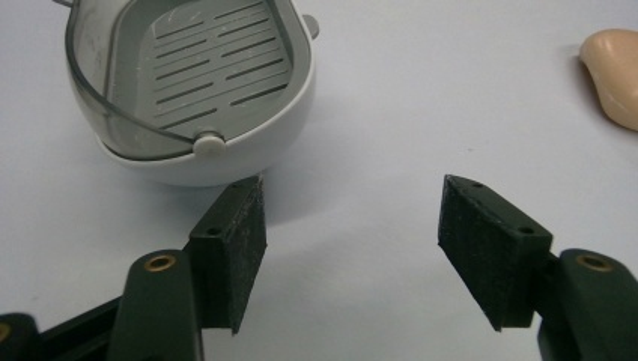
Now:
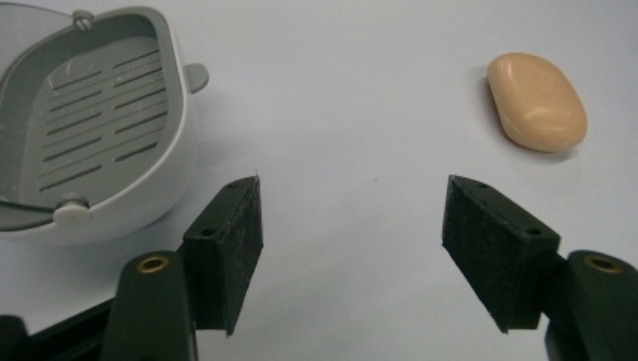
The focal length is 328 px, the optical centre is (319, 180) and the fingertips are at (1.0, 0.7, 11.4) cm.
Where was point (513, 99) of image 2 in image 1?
[617, 76]
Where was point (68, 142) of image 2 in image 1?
[179, 86]
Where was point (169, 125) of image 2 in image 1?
[298, 67]
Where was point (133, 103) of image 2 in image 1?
[241, 51]
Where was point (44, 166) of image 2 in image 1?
[158, 108]
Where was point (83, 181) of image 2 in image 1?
[204, 121]
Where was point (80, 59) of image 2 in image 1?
[181, 10]
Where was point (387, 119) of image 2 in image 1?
[476, 94]
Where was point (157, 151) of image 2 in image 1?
[287, 92]
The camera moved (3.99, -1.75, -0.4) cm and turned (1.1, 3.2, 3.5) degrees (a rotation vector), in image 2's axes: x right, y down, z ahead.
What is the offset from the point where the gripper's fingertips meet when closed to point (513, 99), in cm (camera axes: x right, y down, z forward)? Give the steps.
Match in image 1: (617, 76)
Lens distortion: small
With the camera's turn undone = (617, 76) rotated by (-1.1, -3.2, -3.5) degrees = (577, 71)
Disparity in x = 577 - 513 = 64 px
Pixels from centre = 577 - 319 = 258 px
Depth = (focal length · move right - pixels from centre · move ahead) / disparity = (328 · 3.99 - 258 · (-0.4)) / 64 = (1308.72 - (-103.2)) / 64 = 1411.92 / 64 = 22.1 cm
Right of the camera = (x - centre x) · depth / focal length = (513 - 319) · 22.1 / 328 = 13.1 cm
Down from the camera = (y - centre y) · depth / focal length = (99 - 180) · 22.1 / 328 = -5.5 cm
From the fingertips = (right, down, depth) - fingertips = (13.1, -5.5, 22.1) - (1.0, 0.7, 11.4) = (12.1, -6.2, 10.7) cm
Between the fingers? no
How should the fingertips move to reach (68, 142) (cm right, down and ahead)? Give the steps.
Match in image 1: (179, 86)
Lens distortion: small
With the camera's turn undone = (179, 86) rotated by (-1.1, -3.2, -3.5) degrees = (152, 100)
Disparity in x = 152 - 68 = 84 px
Pixels from centre = 152 - 319 = -167 px
Depth = (focal length · move right - pixels from centre · move ahead) / disparity = (328 · 3.99 - (-167) · (-0.4)) / 84 = (1308.72 - 66.8) / 84 = 1241.92 / 84 = 14.8 cm
Right of the camera ≈ -11.5 cm
Down from the camera ≈ -1.8 cm
From the fingertips = (right, down, depth) - fingertips = (-11.5, -1.8, 14.8) - (1.0, 0.7, 11.4) = (-12.5, -2.5, 3.4) cm
Between the fingers? no
